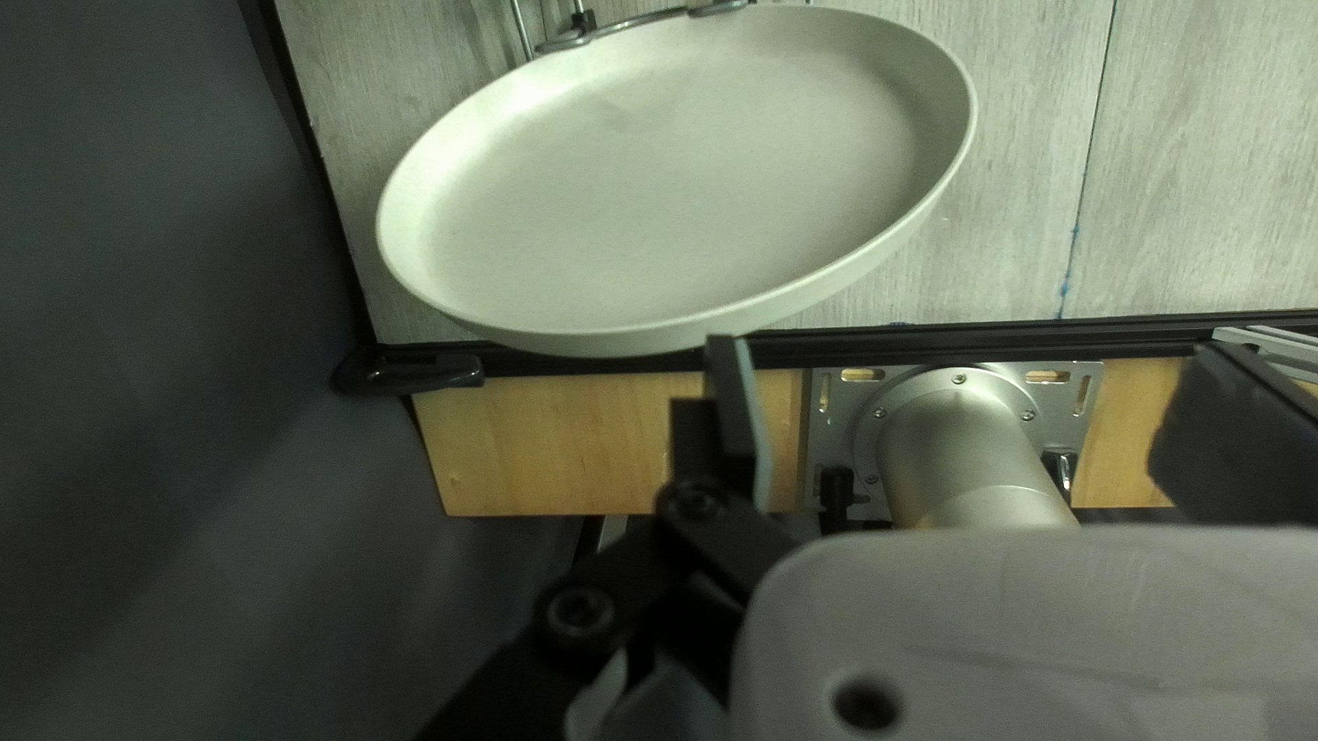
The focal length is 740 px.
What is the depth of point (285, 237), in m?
0.474
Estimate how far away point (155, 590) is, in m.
0.358
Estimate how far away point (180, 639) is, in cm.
36.7
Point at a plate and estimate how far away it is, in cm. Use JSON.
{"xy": [686, 180], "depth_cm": 33.7}
